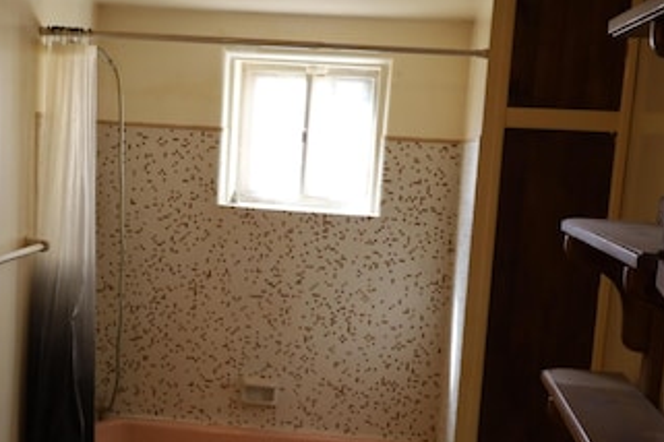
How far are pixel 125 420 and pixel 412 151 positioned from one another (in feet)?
5.70

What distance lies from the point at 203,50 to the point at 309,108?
0.53 m

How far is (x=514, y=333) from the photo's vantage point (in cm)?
323

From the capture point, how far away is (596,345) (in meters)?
3.21

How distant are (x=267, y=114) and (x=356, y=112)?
0.39 m

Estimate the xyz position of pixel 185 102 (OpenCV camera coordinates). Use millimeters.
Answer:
(-642, -515, 4000)

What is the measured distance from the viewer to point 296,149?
13.5 ft

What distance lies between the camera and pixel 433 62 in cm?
395

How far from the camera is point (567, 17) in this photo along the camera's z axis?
3.16 metres

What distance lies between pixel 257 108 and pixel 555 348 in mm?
1713

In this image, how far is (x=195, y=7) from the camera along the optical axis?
3869 millimetres

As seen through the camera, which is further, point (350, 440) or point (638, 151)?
point (350, 440)

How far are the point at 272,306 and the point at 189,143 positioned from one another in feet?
2.64

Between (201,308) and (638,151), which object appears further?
(201,308)

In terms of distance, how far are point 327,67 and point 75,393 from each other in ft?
5.89

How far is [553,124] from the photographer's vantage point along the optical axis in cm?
317

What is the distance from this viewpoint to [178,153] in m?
4.01

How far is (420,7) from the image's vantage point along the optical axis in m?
3.62

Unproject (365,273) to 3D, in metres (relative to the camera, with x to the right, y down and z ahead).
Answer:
(0.14, 0.23, 4.00)

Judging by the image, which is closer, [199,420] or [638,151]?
[638,151]

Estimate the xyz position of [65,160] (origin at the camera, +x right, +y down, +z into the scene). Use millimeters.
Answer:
(-953, -218, 3229)
